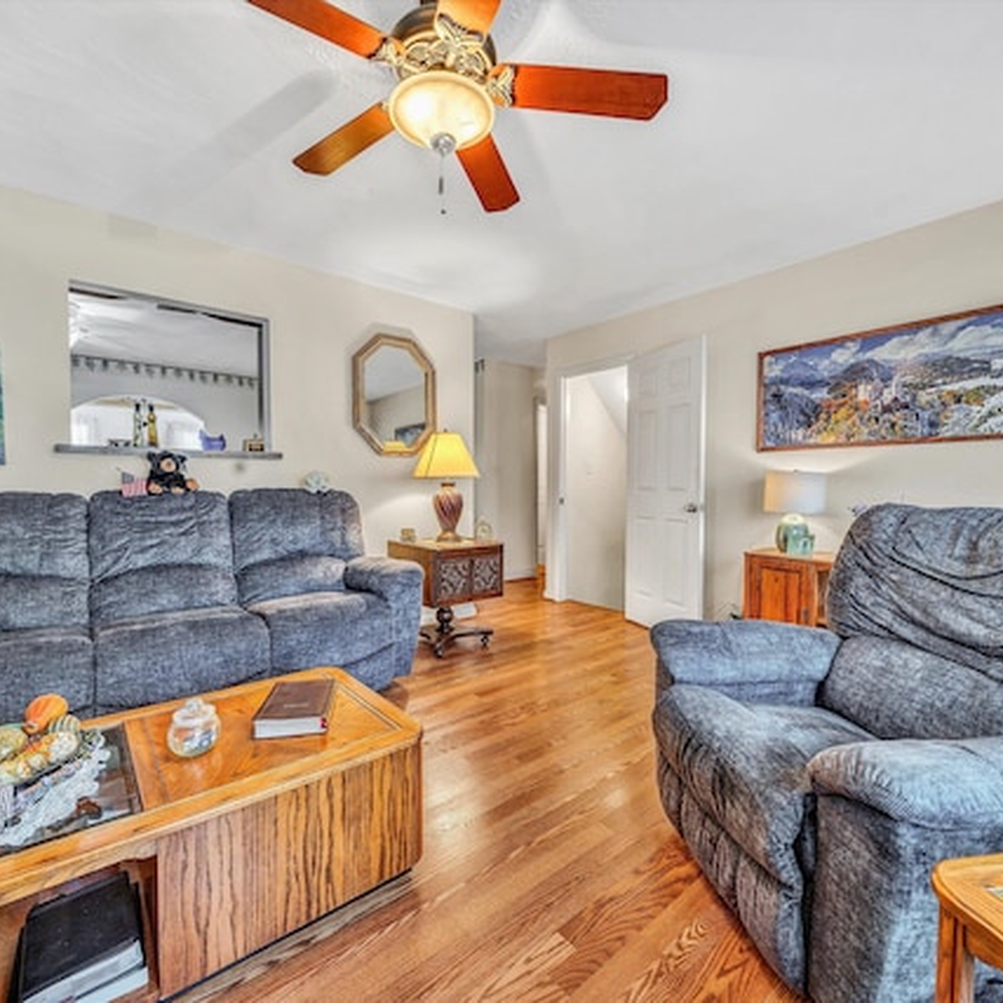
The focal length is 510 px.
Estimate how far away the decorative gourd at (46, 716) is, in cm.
114.8
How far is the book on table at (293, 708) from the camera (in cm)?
131.7
